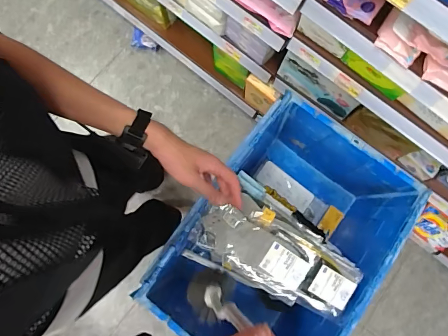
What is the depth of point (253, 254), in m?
0.760
